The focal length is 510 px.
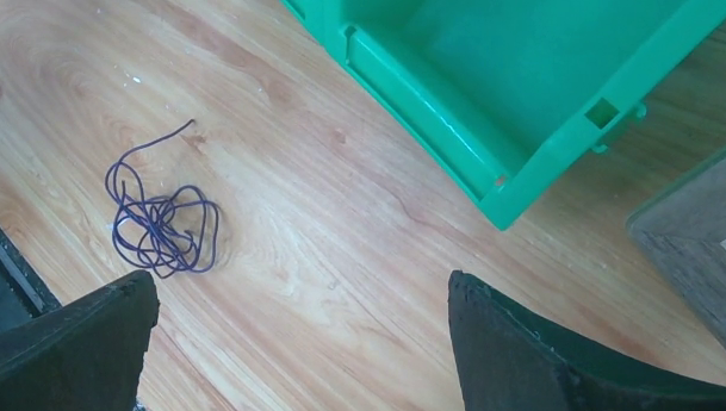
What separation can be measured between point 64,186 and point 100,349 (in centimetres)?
36.1

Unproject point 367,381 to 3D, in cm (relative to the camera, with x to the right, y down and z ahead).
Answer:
(0.2, 9.9, 28.4)

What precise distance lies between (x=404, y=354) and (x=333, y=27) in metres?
0.17

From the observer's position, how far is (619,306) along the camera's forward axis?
0.23 m

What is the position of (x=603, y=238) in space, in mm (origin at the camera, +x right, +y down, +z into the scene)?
(103, 15, 229)

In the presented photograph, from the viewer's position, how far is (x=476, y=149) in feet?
0.68

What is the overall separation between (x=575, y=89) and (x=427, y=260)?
0.339 ft

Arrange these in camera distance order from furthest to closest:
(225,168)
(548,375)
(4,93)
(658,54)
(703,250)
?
(4,93) > (225,168) > (703,250) > (658,54) > (548,375)

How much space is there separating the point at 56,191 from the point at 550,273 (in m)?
0.39

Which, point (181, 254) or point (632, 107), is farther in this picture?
point (181, 254)

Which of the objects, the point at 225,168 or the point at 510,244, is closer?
the point at 510,244

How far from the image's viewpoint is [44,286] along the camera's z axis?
1.428 ft

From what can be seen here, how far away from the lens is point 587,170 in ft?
0.76

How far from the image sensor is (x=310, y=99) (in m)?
0.29

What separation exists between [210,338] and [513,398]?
11.06 inches

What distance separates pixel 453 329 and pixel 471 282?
0.02 meters

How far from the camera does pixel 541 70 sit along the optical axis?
0.23m

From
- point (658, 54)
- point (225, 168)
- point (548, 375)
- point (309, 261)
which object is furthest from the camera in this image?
point (225, 168)

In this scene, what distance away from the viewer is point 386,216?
10.81 inches

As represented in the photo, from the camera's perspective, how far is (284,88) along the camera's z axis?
0.30 m

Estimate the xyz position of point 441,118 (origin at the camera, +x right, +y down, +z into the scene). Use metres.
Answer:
(0.031, -0.035, 0.212)

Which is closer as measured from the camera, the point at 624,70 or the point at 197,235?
the point at 624,70

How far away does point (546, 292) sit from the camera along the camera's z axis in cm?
24.0
